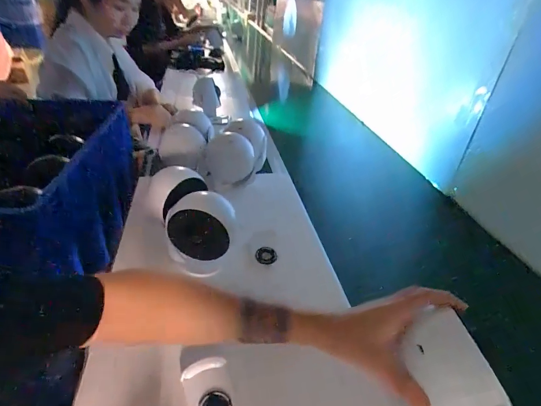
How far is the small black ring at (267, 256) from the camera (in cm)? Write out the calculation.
Edges: (254, 256), (277, 256)
Actual size: about 4.2 cm
Size in the image = 277 - 254 = 23 px
Focal length: about 340 px
Depth = focal length * actual size / size in the image = 340 * 4.2 / 23 = 62.1 cm
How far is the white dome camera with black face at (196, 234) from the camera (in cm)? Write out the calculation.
Edges: (200, 191), (200, 277)
Actual size: about 14.4 cm
Size in the image = 277 - 191 = 86 px
Depth = focal length * actual size / size in the image = 340 * 14.4 / 86 = 56.9 cm
